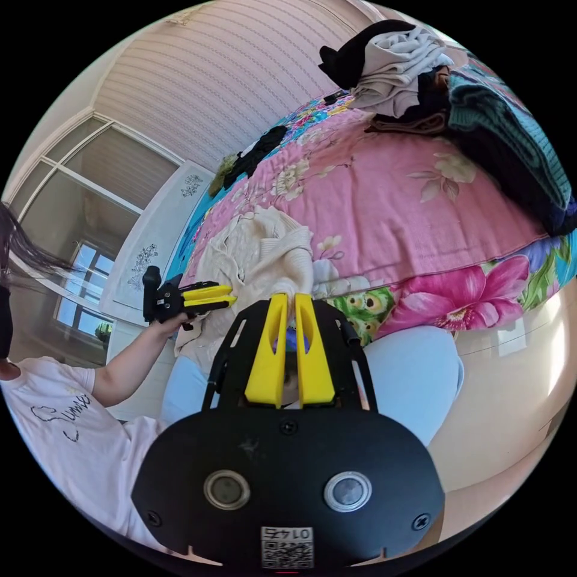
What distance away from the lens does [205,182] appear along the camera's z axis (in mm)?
1655

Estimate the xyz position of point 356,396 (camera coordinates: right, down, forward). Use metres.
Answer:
(0.026, 0.040, 0.056)

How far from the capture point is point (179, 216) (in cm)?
140.0

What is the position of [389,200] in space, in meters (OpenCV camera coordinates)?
(0.163, -0.156, 0.224)

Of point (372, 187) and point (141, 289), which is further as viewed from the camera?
point (141, 289)

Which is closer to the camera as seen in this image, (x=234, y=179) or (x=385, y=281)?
(x=385, y=281)

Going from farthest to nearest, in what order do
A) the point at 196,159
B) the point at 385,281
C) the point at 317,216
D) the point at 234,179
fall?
the point at 196,159
the point at 234,179
the point at 317,216
the point at 385,281

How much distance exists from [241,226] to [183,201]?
1541mm

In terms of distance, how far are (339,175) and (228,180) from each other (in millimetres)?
1083

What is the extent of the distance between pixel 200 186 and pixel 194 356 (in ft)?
6.550

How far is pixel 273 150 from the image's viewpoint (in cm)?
78.4

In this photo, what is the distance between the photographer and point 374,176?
257 mm

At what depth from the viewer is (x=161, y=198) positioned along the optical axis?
1.269m

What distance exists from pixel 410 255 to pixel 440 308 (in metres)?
0.081

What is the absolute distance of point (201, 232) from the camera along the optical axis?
99.0 cm

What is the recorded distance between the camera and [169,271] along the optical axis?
1244 millimetres

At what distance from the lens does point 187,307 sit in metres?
0.308

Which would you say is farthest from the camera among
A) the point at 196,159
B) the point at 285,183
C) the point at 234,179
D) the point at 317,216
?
the point at 196,159

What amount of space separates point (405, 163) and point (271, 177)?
521mm

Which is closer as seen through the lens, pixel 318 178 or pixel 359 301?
pixel 359 301

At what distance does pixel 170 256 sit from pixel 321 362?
1.699 meters

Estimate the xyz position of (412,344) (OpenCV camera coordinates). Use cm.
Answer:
(14.4, 5.8, 16.3)

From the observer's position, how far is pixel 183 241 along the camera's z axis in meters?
1.354
